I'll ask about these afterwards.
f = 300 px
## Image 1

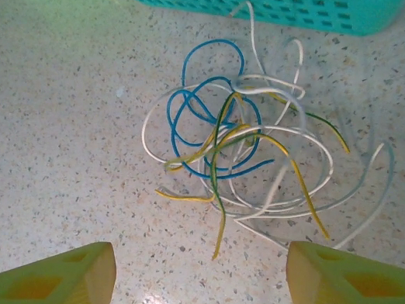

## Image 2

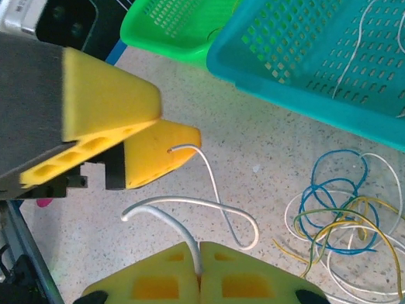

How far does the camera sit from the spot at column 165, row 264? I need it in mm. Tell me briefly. 76 mm, roughly.
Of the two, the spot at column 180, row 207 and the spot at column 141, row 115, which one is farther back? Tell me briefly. The spot at column 180, row 207 sits farther back.
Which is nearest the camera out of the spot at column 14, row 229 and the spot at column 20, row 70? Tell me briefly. That's the spot at column 20, row 70.
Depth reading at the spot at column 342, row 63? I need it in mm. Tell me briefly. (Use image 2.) 323 mm.
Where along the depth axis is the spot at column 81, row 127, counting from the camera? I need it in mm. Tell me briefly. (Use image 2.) 102 mm, roughly.
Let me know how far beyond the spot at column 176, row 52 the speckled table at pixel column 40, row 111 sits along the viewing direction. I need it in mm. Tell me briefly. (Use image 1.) Around 56 mm deeper.
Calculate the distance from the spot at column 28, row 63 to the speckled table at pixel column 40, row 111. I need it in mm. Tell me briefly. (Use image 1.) It's about 70 mm.
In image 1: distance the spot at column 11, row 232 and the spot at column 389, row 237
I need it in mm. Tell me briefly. Roughly 292 mm in a straight line.
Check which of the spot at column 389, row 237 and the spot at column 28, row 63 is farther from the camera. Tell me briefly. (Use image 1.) The spot at column 28, row 63 is the farther one.
